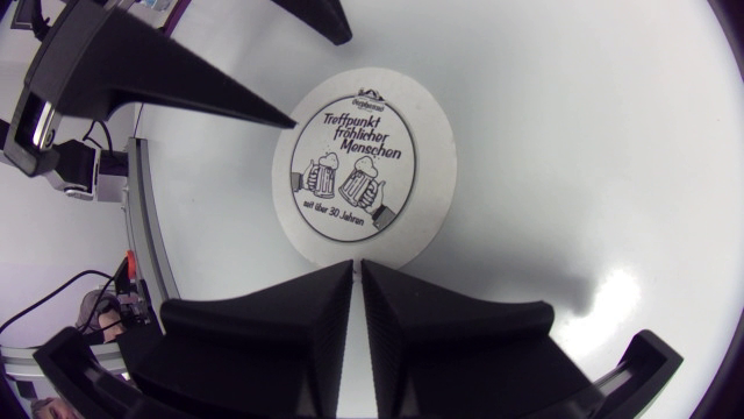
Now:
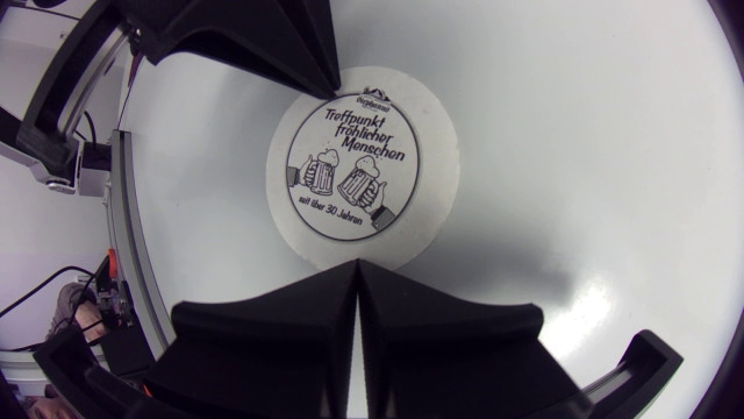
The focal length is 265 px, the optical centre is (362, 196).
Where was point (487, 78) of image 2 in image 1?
[482, 69]
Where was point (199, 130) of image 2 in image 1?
[210, 136]
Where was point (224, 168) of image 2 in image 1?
[234, 171]
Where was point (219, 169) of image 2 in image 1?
[229, 173]
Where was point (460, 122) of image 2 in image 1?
[456, 116]
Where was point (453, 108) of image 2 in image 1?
[449, 102]
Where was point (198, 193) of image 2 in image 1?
[211, 197]
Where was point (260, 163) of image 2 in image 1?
[267, 166]
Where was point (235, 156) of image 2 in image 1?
[244, 160]
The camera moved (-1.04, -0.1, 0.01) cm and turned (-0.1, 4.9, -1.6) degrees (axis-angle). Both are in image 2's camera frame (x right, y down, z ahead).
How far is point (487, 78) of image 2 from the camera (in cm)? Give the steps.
In image 1: (482, 69)
Lens distortion: too large to triangulate
Depth by eye ≈ 9.6 cm
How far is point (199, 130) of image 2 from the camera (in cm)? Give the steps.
In image 1: (210, 136)
Lens distortion: too large to triangulate
Depth by eye ≈ 18.9 cm
